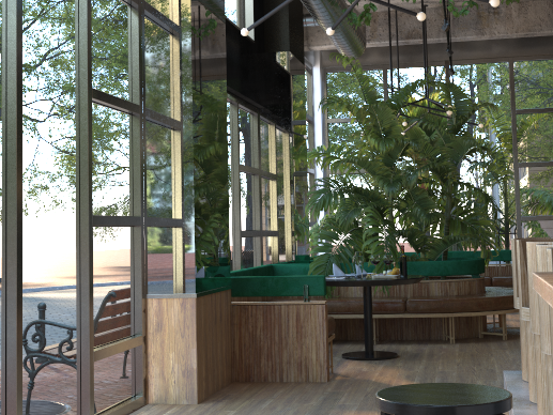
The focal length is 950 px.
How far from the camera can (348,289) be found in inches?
416

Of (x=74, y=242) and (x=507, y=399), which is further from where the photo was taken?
(x=74, y=242)

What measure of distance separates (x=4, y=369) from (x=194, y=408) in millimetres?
2001

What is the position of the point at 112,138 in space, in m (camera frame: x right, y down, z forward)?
(-1.13, -0.48, 6.54)

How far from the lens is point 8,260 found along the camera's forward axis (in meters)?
5.01

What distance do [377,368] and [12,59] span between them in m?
4.60

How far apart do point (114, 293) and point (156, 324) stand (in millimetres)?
528

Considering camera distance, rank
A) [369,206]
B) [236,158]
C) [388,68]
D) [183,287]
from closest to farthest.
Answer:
1. [183,287]
2. [236,158]
3. [369,206]
4. [388,68]

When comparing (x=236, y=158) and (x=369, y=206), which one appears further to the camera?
(x=369, y=206)

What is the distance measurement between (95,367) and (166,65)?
2.24 m

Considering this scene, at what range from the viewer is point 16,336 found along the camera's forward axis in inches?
196

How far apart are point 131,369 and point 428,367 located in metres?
2.82

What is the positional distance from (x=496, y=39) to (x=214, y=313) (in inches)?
326

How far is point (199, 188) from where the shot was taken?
7037 millimetres

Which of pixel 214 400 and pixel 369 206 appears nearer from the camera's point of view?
pixel 214 400

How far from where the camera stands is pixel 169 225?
6.92m

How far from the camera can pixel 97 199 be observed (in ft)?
20.5

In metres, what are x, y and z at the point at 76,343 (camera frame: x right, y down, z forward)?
(-1.22, 0.83, 5.88)

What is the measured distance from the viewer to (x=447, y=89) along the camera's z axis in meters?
11.2

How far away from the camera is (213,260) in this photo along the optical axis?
24.2 feet

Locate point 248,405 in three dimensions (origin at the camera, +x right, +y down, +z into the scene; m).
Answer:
(-0.19, 1.38, 6.74)

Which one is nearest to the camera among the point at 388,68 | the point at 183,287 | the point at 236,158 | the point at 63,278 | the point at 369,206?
the point at 63,278

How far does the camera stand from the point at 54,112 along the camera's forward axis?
18.4 ft
